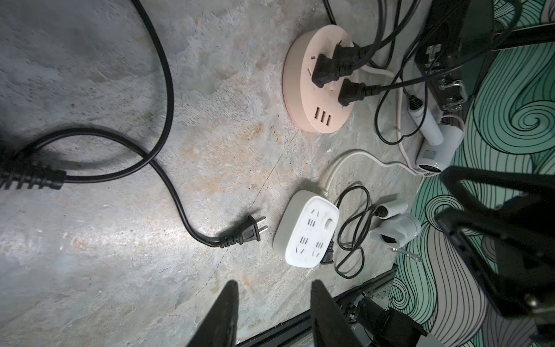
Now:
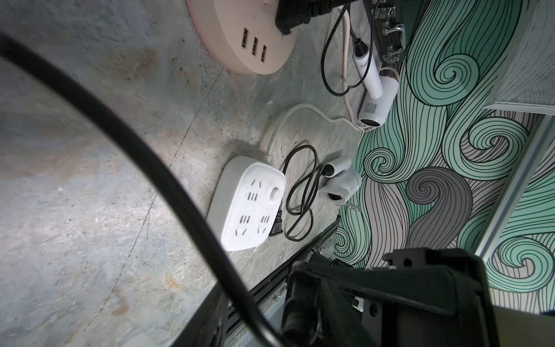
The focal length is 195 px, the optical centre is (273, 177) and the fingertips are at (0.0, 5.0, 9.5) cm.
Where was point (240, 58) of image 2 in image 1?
[312, 124]
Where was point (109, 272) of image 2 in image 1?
[215, 258]
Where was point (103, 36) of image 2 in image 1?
[241, 119]
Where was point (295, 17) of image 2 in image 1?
[353, 96]
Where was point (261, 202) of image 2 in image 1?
[317, 229]
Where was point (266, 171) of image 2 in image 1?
[324, 204]
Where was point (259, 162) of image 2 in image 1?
[318, 196]
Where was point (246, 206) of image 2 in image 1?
[306, 229]
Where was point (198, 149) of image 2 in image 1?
[276, 182]
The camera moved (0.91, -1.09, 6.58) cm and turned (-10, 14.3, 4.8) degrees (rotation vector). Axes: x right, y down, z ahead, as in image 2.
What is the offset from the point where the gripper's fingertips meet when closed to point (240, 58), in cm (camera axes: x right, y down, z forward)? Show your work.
Match in image 1: (312, 124)
Lens distortion: small
Without the rotation = (312, 124) rotated by (10, -14.3, -4.8) degrees = (257, 85)
Shift in y = 85 - 58 = 27 px
Pixels from centre = 85 - 177 = -92 px
Depth = (focal length · move down - pixels from centre · move ahead) / shift = (195 · (-1.09) - (-92) · 6.58) / 27 = (-212.55 - (-605.36)) / 27 = 392.81 / 27 = 14.5 cm
Right of the camera ≈ -2.4 cm
Down from the camera ≈ -8.3 cm
Offset = (right, down, depth) - fingertips = (-2.4, -8.3, 14.5) - (0.0, 5.0, 9.5) = (-2.4, -13.3, 5.0) cm
Between the fingers? no
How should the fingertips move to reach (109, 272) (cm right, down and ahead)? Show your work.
Match in image 1: (215, 258)
Lens distortion: small
Without the rotation = (215, 258) rotated by (10, -14.3, -4.8) degrees = (168, 233)
Shift in x = 168 - 109 = 59 px
Pixels from centre = 168 - 273 = -105 px
Depth = (focal length · move right - pixels from centre · move ahead) / shift = (195 · 0.91 - (-105) · 6.58) / 59 = (177.45 - (-690.9)) / 59 = 868.35 / 59 = 14.7 cm
Right of the camera ≈ -12.5 cm
Down from the camera ≈ 6.8 cm
Offset = (right, down, depth) - fingertips = (-12.5, 6.8, 14.7) - (0.0, 5.0, 9.5) = (-12.5, 1.8, 5.2) cm
Between the fingers? no
